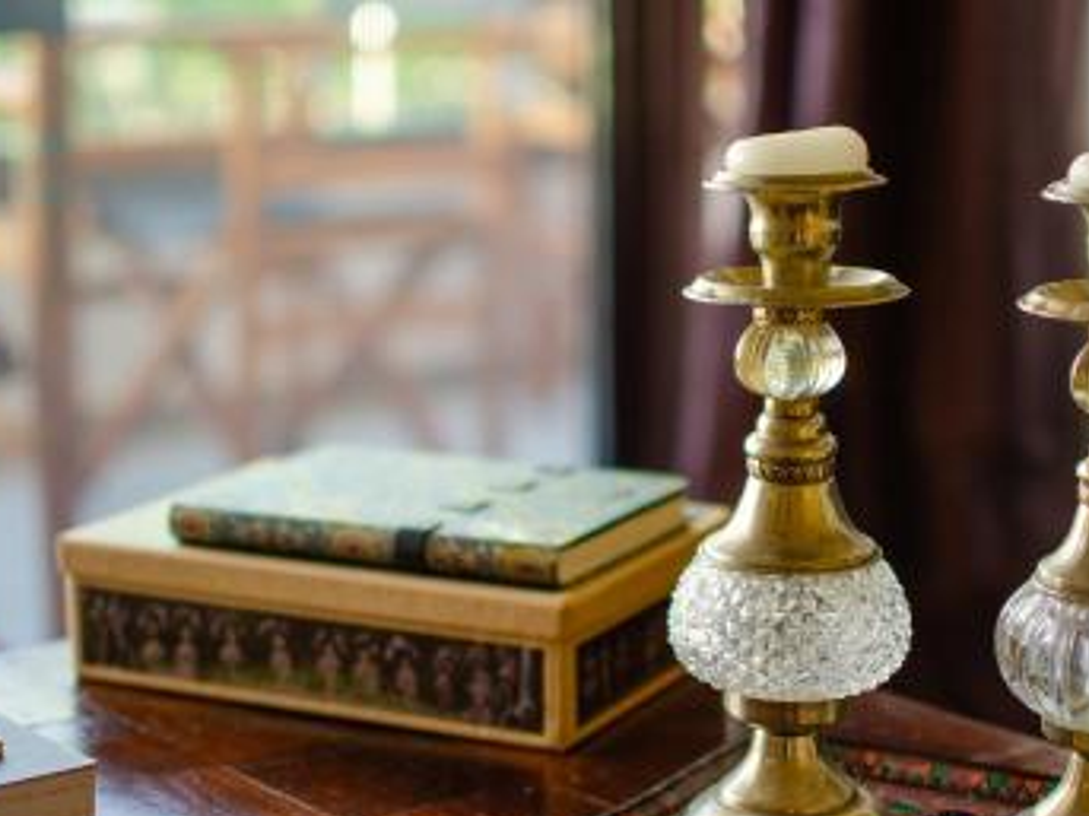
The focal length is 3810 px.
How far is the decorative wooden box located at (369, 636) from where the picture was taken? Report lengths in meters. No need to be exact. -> 1.65 m or so.
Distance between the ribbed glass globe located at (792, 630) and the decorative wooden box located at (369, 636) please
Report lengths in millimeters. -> About 283 mm apart.
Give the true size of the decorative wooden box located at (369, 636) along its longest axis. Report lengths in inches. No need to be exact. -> Maybe 10 in.
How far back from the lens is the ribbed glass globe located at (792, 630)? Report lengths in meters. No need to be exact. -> That's 1.42 m.
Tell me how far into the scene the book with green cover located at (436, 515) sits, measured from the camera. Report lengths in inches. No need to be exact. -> Roughly 66 in.
